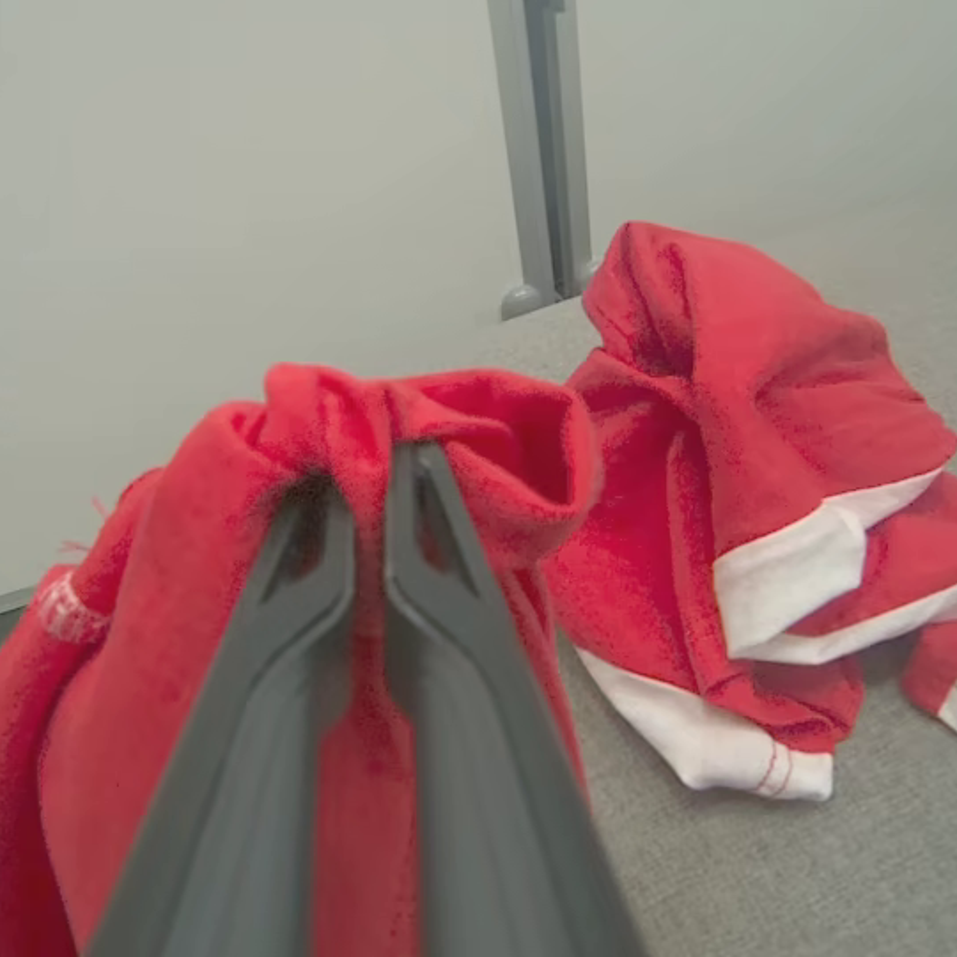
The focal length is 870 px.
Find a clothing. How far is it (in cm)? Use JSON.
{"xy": [789, 543], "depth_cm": 23.5}
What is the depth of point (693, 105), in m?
0.78
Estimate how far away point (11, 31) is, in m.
0.62
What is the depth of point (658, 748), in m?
0.25
